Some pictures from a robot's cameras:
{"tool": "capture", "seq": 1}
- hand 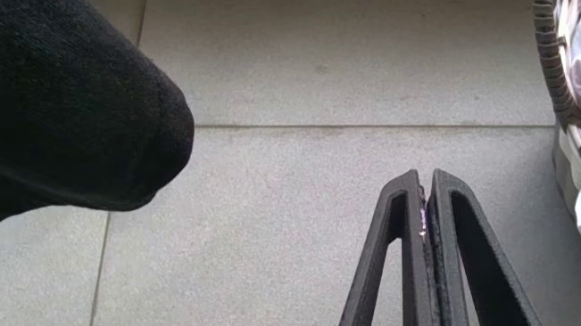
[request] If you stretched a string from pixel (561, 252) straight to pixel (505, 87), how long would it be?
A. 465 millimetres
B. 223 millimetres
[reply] B. 223 millimetres
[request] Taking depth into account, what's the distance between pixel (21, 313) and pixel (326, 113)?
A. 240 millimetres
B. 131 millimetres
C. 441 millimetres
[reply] C. 441 millimetres
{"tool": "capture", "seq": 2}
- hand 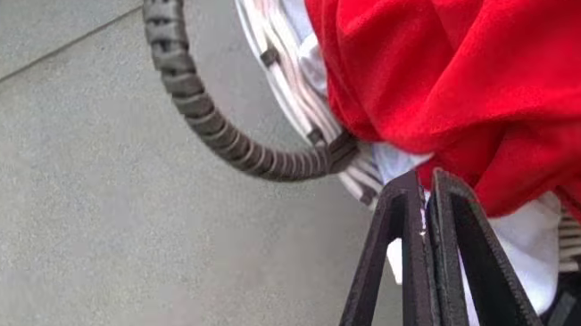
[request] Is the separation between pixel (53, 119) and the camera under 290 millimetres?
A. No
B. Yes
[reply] A. No
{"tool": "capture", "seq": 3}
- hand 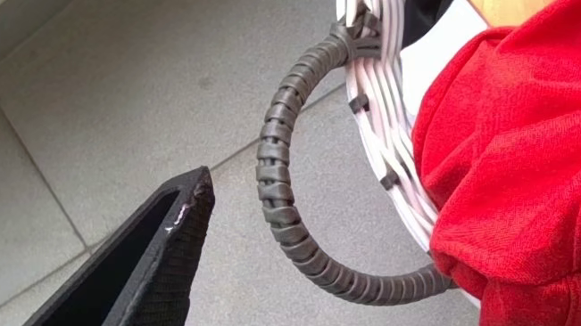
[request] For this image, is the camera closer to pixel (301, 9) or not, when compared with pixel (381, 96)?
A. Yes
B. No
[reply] B. No
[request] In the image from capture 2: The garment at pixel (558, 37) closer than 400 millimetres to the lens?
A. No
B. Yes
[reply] B. Yes
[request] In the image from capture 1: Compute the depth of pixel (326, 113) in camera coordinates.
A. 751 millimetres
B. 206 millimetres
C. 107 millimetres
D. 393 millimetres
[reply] A. 751 millimetres
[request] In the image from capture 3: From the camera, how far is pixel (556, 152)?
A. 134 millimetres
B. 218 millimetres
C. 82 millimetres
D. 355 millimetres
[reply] A. 134 millimetres
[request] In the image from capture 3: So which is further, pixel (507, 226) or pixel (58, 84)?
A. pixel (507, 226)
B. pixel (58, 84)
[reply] B. pixel (58, 84)
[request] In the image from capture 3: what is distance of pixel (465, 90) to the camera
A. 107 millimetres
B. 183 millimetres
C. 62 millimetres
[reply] B. 183 millimetres
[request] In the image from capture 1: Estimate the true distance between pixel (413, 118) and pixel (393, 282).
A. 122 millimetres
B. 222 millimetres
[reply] B. 222 millimetres
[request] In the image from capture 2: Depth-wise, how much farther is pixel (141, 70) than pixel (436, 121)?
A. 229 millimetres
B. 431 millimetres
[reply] B. 431 millimetres
